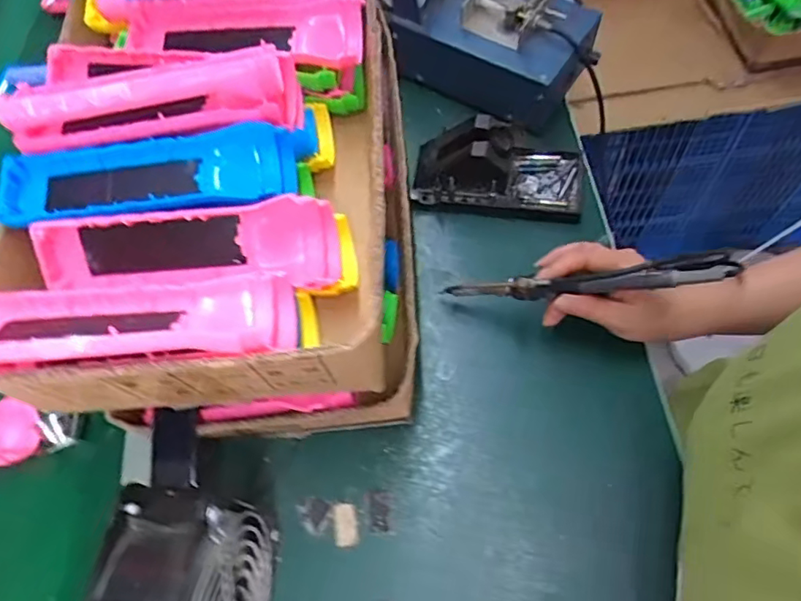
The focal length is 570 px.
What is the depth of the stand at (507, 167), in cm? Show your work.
Edges: (418, 155), (582, 174)
Physical span parallel to the image plane ≈ 15.2 cm
Span in pixels = √((582 − 418)² + (174 − 155)²) = 165 px
Depth = focal length × physical span ÷ span in pixels = 570 × 15.2 ÷ 165 = 52.5 cm
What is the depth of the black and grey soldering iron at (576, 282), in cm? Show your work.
Edges: (456, 295), (736, 259)
Physical span parallel to the image plane ≈ 21.3 cm
Span in pixels = √((736 − 456)² + (295 − 259)²) = 282 px
Depth = focal length × physical span ÷ span in pixels = 570 × 21.3 ÷ 282 = 43.1 cm
